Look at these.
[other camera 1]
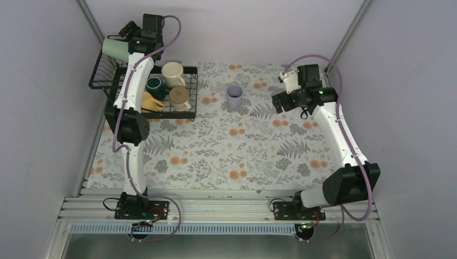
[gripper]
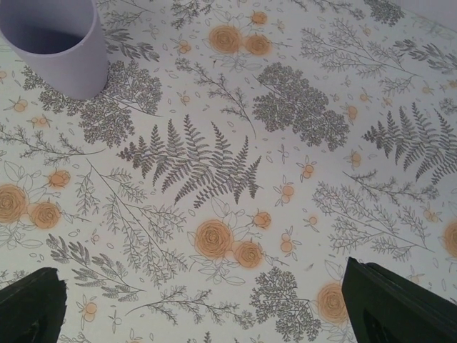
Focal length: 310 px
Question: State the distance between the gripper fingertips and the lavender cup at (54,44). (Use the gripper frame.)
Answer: Roughly 0.315 m

